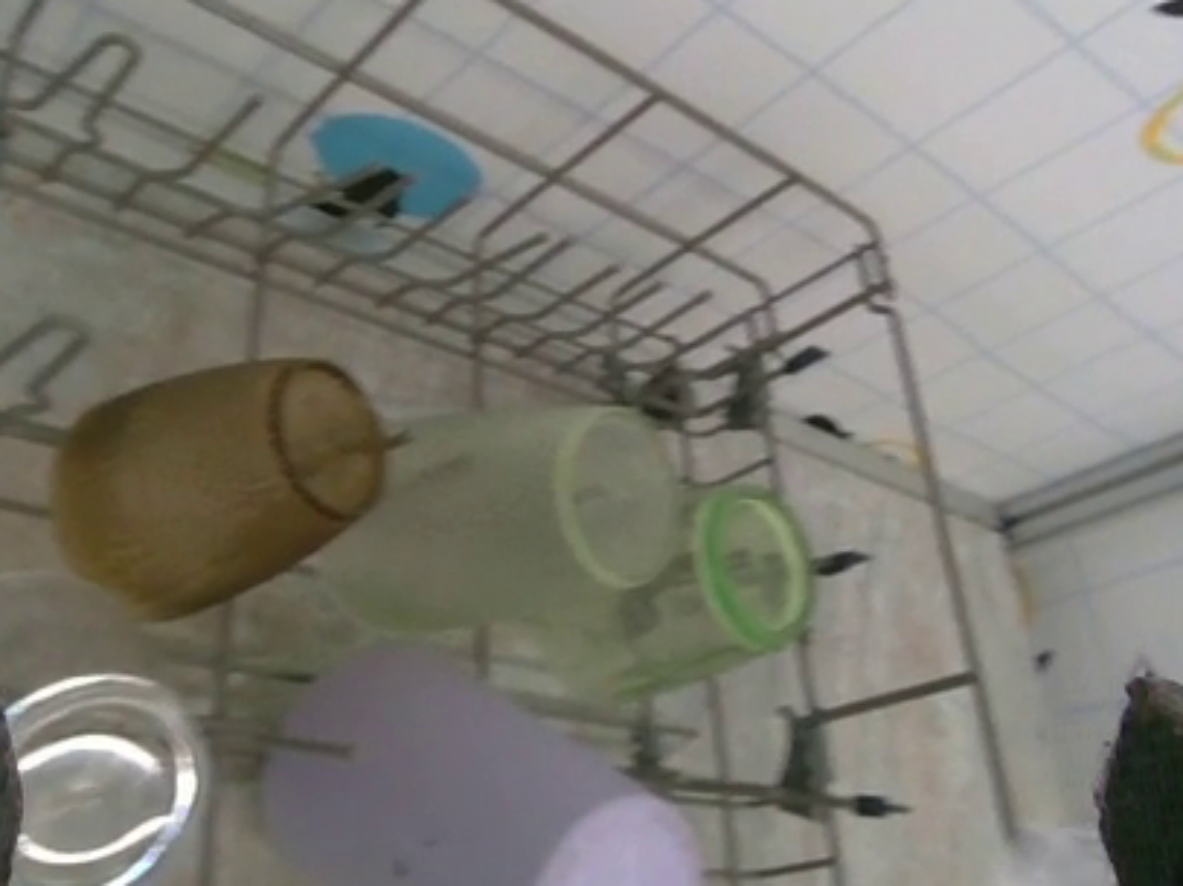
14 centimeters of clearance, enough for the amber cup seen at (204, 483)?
Yes.
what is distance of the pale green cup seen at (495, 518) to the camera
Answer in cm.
35.2 centimeters.
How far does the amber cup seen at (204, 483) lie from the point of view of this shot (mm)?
316 millimeters.
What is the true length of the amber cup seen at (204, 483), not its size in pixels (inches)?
3.9 inches.
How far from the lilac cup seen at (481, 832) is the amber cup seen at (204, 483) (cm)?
11.9 centimeters.
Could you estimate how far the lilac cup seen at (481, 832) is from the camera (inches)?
11.3 inches.
